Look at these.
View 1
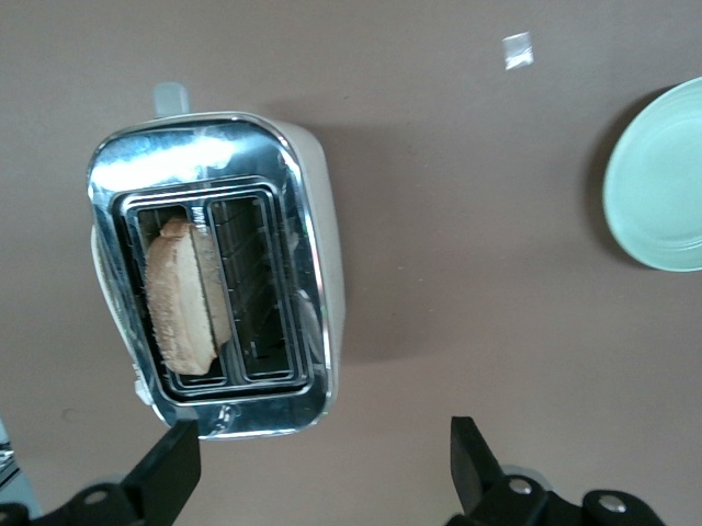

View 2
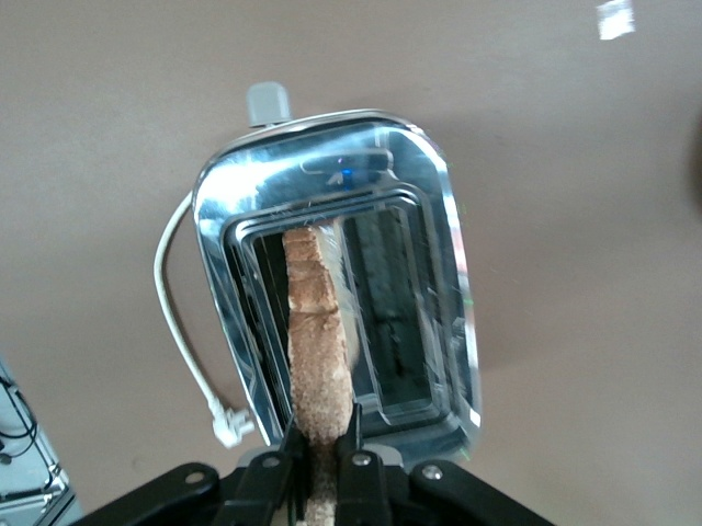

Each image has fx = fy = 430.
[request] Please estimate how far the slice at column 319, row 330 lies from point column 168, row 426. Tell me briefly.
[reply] About 43.0cm apart.
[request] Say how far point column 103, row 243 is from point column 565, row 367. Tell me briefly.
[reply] Around 50.9cm.
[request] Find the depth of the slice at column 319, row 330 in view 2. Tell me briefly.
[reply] I'd say 14.2cm.
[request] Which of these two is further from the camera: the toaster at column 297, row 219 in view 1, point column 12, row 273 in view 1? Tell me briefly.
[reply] Point column 12, row 273 in view 1 is the more distant one.
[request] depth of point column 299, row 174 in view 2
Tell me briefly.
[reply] The depth is 22.9cm.
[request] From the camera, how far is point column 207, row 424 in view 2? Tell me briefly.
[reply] Point column 207, row 424 in view 2 sits about 48.5cm away.
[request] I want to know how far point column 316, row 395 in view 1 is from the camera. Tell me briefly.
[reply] The camera is 32.8cm from point column 316, row 395 in view 1.
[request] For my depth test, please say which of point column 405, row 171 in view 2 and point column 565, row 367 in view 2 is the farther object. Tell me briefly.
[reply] Probably point column 565, row 367 in view 2.
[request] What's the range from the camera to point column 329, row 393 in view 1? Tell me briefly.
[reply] I'd say 33.0cm.
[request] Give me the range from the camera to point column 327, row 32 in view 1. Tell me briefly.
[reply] Somewhere near 41.5cm.
